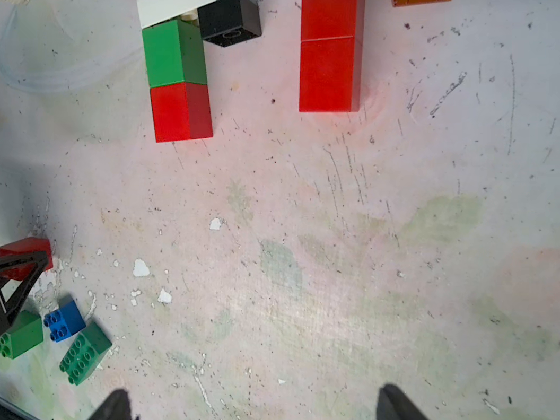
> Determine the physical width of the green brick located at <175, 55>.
Maybe 0.044 meters.
